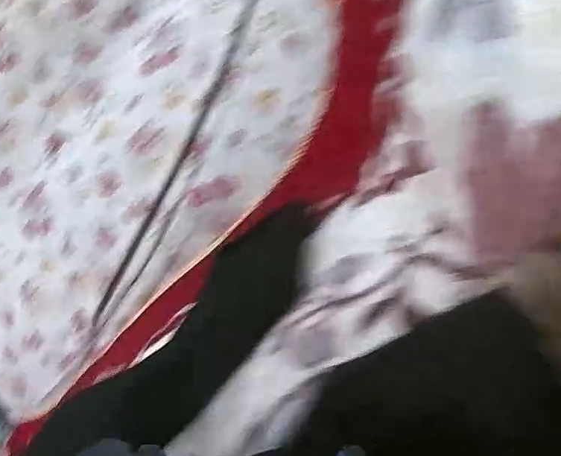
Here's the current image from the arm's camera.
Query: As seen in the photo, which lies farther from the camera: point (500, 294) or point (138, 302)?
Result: Point (138, 302).
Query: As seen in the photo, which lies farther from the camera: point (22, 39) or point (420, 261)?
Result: Point (22, 39).
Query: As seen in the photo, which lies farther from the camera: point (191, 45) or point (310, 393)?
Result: Point (191, 45).
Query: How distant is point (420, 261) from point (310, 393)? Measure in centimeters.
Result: 9.2cm.
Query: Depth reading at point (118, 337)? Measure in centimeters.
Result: 52.2cm.
